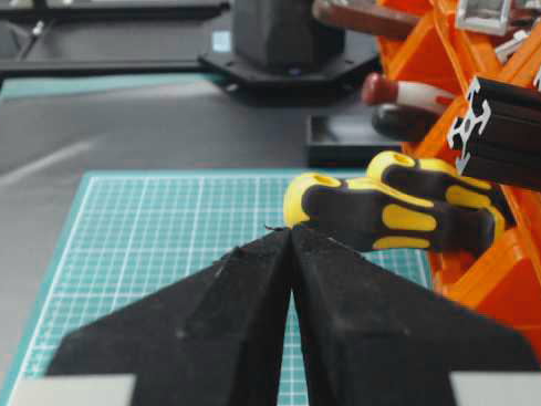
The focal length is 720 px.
> Depth to the spot at <517, 27>, please. Roughly is fine. Spell it out.
twenty-eight centimetres
> Depth to the spot at <75, 79>, please. Roughly is fine. Spell it out.
seventy-six centimetres
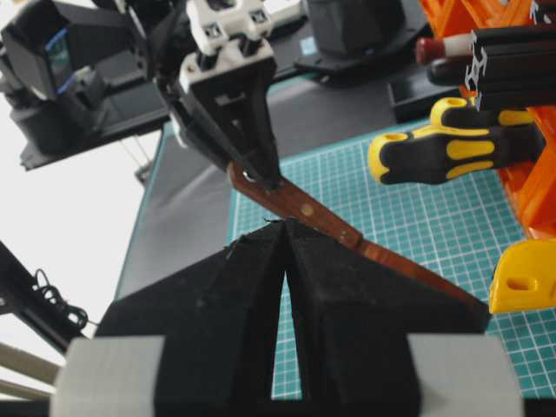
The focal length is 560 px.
> Depth to the spot at <348, 190>, please. Roughly is fine. Spell it out.
fifty-four centimetres
> Depth to the spot at <500, 218>, please. Roughly is fine. Spell it out.
forty-five centimetres
